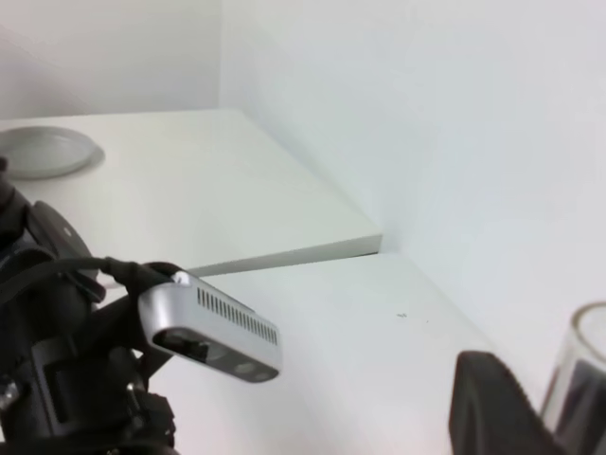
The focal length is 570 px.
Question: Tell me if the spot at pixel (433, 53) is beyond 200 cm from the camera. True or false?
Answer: False

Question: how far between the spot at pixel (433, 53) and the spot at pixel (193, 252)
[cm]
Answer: About 40.7 cm

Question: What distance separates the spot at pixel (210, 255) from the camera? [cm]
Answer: About 80.4 cm

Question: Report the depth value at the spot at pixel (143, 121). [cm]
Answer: About 121.4 cm

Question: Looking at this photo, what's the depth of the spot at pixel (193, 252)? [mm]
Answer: About 807 mm

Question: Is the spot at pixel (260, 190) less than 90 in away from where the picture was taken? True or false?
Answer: True

